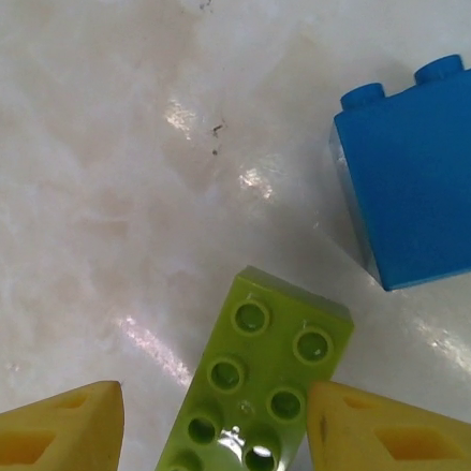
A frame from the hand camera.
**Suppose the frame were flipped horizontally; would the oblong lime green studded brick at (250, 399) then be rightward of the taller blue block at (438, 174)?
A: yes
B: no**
A

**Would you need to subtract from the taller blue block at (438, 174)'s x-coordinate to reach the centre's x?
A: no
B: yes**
B

